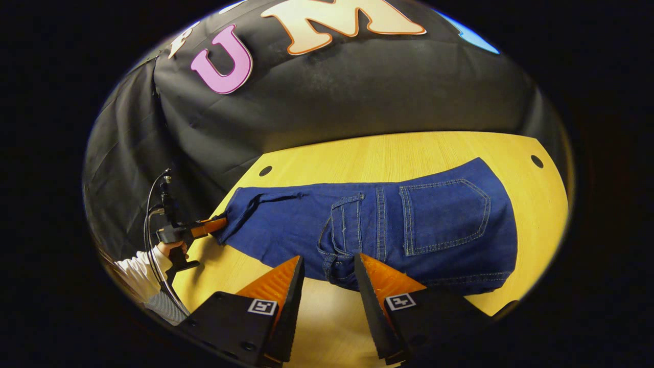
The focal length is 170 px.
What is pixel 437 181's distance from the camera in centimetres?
22.4

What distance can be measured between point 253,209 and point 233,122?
0.395 meters

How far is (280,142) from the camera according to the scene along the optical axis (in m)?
0.555

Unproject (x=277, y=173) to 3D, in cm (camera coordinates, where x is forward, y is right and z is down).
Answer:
(49.2, -15.5, -5.1)

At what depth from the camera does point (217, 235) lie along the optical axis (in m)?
0.358

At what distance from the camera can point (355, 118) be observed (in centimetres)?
41.9

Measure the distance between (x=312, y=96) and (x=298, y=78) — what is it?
0.245 ft

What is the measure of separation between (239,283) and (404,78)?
0.633 meters

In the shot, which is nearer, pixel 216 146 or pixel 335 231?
pixel 335 231

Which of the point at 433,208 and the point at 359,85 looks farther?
the point at 359,85

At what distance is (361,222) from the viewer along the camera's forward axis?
22.5cm

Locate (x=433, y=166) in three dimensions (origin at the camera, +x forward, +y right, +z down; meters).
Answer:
(0.287, 0.219, -0.050)

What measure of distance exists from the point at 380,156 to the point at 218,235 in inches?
19.10

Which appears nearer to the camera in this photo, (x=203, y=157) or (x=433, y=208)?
(x=433, y=208)

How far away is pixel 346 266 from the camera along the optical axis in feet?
0.613

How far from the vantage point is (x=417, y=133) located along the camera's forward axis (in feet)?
1.317

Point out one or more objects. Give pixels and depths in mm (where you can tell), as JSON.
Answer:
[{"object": "wooden table", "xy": [409, 153], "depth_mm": 348}, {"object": "white sleeve", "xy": [138, 273]}]

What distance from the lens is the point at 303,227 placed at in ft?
0.908
